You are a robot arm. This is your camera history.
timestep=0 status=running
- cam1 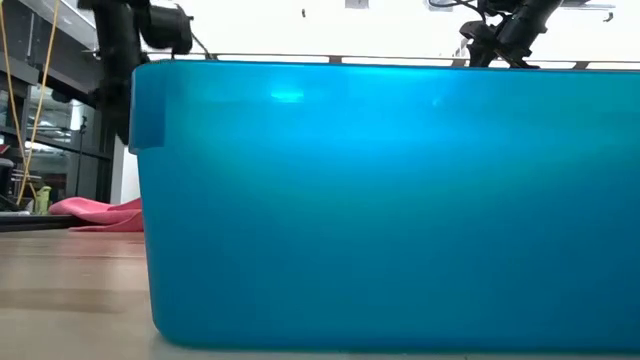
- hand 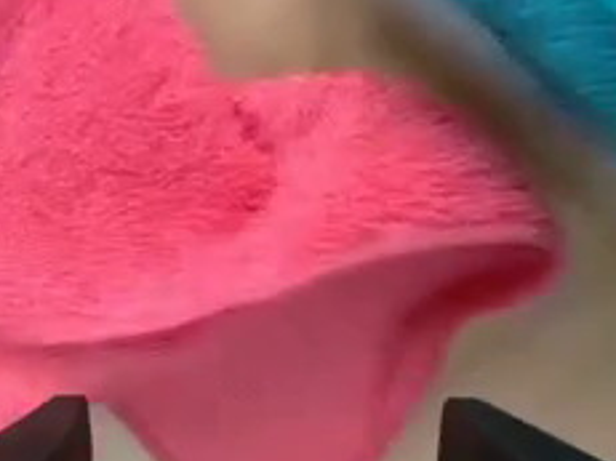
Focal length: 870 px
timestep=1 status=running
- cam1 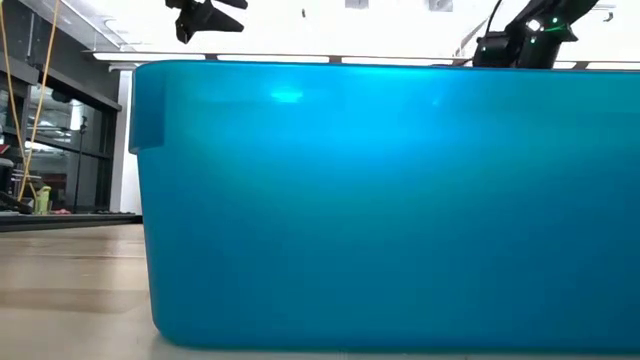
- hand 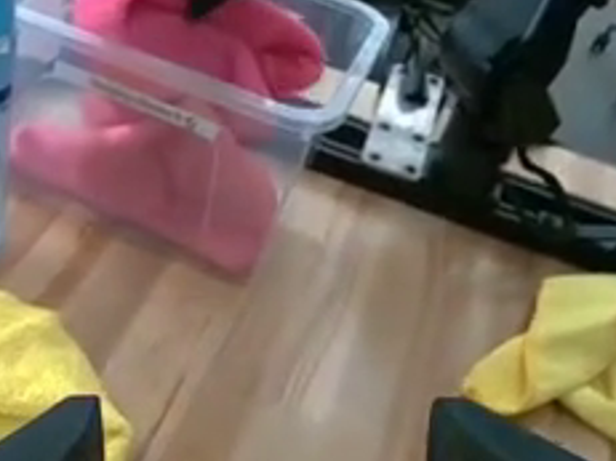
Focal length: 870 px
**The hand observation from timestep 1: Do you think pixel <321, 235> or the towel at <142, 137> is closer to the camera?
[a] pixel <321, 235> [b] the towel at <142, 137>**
b

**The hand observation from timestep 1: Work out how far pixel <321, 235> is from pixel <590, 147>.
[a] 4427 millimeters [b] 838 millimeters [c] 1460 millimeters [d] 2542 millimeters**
d

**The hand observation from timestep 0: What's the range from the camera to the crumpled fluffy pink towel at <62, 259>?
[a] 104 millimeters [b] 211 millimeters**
b

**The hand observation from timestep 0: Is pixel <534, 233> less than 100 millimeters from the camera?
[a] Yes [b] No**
b

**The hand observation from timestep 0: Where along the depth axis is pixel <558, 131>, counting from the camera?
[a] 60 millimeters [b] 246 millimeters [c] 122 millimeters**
b

